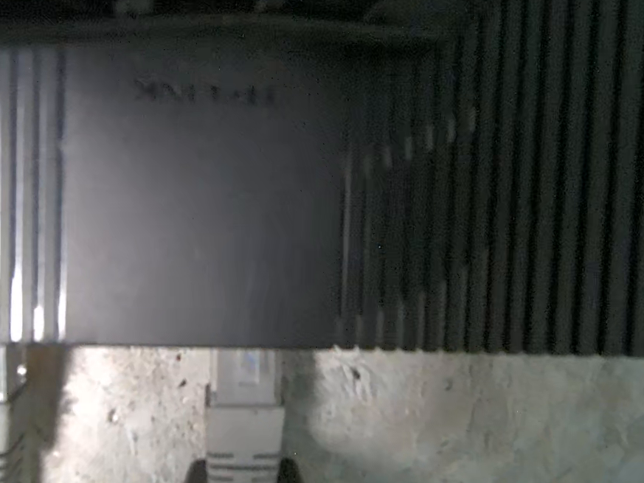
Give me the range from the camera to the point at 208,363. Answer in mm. 96 millimetres
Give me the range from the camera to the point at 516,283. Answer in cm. 7 centimetres
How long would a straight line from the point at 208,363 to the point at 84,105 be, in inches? 2 inches
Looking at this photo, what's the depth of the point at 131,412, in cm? 9 centimetres
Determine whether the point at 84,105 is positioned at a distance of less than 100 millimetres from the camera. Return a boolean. True
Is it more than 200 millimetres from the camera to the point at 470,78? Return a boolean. False
